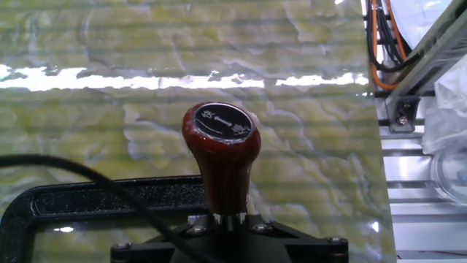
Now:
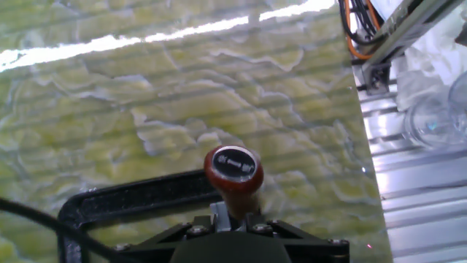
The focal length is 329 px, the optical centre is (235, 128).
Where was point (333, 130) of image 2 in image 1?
[347, 164]
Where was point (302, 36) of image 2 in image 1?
[323, 59]
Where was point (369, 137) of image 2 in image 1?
[388, 179]
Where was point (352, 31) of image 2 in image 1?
[378, 61]
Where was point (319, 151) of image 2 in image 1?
[329, 186]
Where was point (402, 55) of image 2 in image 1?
[431, 93]
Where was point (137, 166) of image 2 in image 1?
[115, 168]
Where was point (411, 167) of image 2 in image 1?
[435, 223]
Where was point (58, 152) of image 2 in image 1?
[31, 137]
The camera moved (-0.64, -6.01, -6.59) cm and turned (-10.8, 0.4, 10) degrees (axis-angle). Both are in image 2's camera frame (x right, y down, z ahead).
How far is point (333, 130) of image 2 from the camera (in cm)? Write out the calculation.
Match in image 1: (347, 164)
Lens distortion: small
Corrected for the turn = (347, 164) rotated by (10.8, -0.4, -10) degrees = (344, 82)
Parallax in y = 82 − 130 = -48 px
Pixels from centre = 82 − 128 = -46 px
Depth = (focal length × move down − pixels from centre × move ahead) ÷ parallax = (329 × (-6.01) − (-46) × (-6.59)) ÷ (-48) = (-1977.29 − 303.14) ÷ (-48) = -2280.43 ÷ (-48) = 47.5 cm
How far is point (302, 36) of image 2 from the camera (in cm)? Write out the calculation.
Match in image 1: (323, 59)
Lens distortion: small
Corrected for the turn = (323, 59) rotated by (10.8, -0.4, -10) degrees = (306, -24)
Parallax in y = -24 − 36 = -60 px
Pixels from centre = -24 − 128 = -152 px
Depth = (focal length × move down − pixels from centre × move ahead) ÷ parallax = (329 × (-6.01) − (-152) × (-6.59)) ÷ (-60) = (-1977.29 − 1001.68) ÷ (-60) = -2978.97 ÷ (-60) = 49.6 cm
